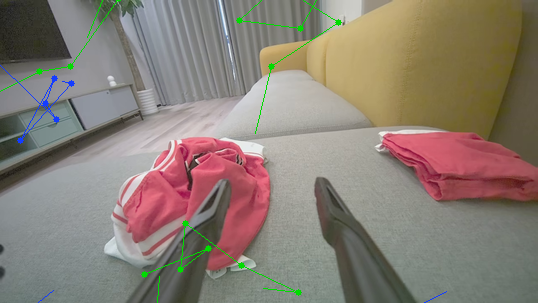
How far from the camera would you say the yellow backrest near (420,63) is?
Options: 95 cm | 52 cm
52 cm

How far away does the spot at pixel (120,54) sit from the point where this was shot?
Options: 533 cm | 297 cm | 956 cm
297 cm

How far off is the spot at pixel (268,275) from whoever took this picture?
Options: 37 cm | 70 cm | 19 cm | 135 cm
19 cm

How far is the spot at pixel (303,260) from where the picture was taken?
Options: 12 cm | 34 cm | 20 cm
20 cm

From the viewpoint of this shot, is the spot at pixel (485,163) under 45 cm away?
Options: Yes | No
Yes

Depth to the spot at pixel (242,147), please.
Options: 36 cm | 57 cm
36 cm

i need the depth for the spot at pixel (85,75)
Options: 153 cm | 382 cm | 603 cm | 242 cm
242 cm

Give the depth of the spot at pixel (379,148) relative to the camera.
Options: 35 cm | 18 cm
35 cm

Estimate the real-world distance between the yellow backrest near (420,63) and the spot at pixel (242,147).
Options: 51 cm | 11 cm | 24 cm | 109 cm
51 cm

